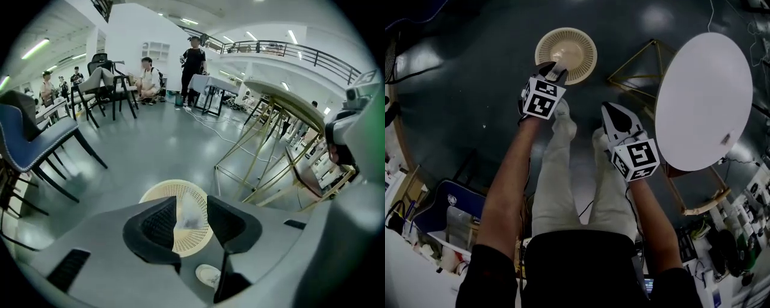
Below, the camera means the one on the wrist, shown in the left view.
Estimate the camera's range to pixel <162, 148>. Roughly 35.5 in
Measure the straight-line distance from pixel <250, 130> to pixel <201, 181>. Roughly 75.4 in
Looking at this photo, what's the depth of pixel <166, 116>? Roughly 60.0 in
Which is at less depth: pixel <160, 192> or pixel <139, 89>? Pixel <160, 192>
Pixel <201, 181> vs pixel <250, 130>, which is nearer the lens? Pixel <201, 181>
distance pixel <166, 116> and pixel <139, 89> Roughly 50.3 in
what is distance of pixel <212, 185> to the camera Roughly 27.9 in
